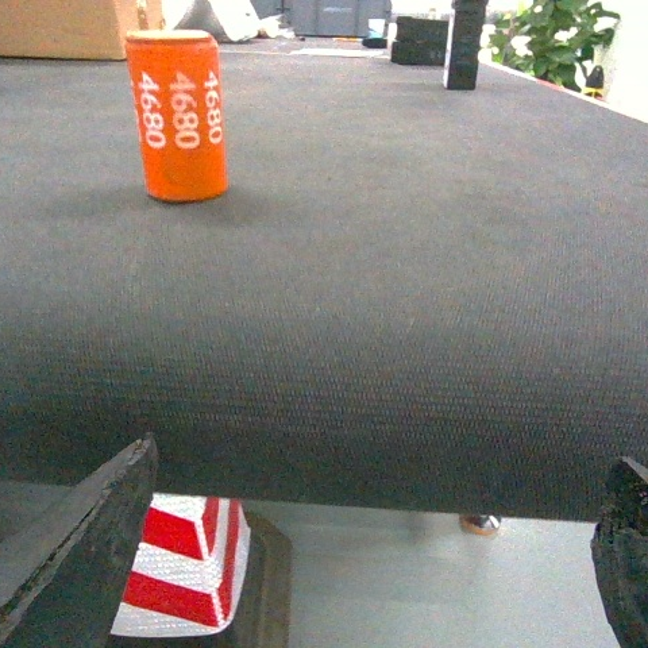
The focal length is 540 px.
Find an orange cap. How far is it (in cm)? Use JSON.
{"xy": [176, 114], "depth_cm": 27.1}
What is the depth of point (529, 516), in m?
0.21
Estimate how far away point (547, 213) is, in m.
0.30
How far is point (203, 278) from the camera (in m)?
0.22
